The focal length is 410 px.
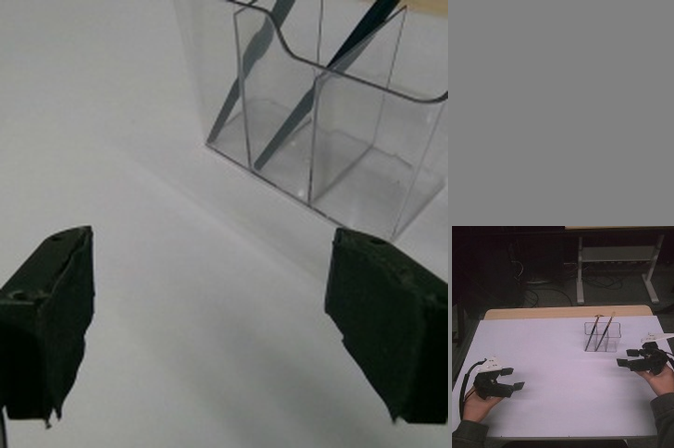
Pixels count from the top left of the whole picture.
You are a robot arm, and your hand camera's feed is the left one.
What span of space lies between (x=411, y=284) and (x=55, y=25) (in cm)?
43.4

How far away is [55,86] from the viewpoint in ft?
1.07

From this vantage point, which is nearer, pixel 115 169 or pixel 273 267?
pixel 273 267

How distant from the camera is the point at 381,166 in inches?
6.56

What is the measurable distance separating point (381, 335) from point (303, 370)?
0.324 feet

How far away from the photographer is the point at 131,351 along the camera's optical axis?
185 millimetres

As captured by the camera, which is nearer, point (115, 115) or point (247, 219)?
point (247, 219)

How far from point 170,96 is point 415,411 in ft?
0.86

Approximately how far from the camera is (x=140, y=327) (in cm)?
19.1

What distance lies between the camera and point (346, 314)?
94 mm

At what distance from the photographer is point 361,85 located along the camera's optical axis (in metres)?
0.14

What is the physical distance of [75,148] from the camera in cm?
27.5

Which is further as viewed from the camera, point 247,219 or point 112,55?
point 112,55

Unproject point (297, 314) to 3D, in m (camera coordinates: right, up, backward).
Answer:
(0.032, -0.041, -0.187)

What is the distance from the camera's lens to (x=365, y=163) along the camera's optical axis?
6.75 inches

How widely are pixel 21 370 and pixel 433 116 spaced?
13.8 centimetres

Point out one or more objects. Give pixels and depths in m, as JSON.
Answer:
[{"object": "brushes", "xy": [361, 32], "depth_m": 0.176}, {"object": "holder", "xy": [344, 112], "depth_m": 0.159}]

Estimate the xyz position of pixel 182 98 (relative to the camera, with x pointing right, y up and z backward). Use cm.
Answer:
(-3.1, 9.1, -29.0)
